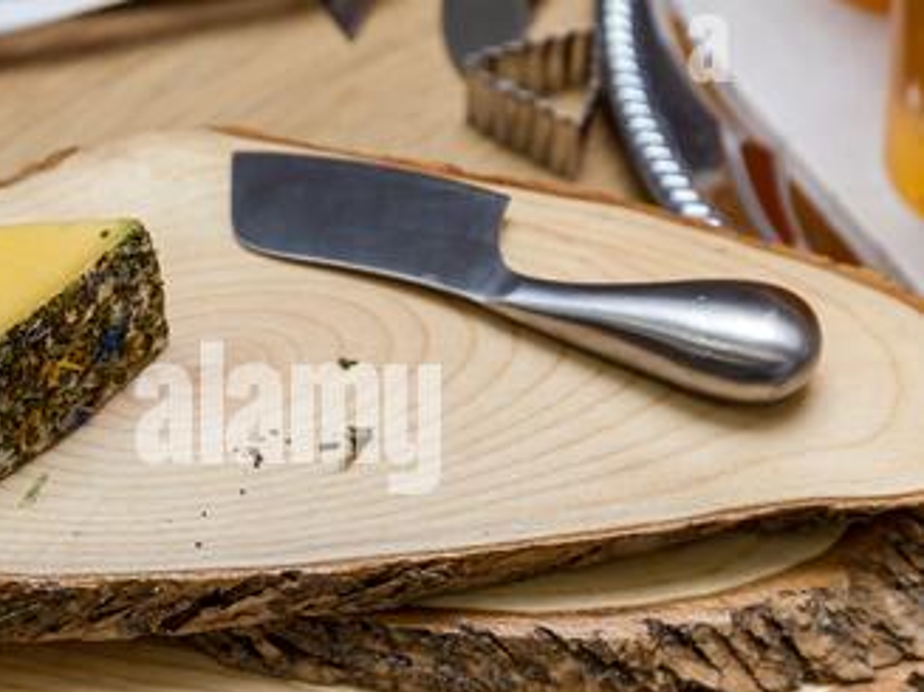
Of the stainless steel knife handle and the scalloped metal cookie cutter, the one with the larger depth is the scalloped metal cookie cutter.
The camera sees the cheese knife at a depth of 50.7 cm.
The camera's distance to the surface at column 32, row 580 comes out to 45.6 cm.
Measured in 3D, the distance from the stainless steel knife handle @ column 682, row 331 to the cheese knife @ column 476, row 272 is 5.3 cm.
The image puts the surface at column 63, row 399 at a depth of 48.1 cm.
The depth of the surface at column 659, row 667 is 47.1 cm.
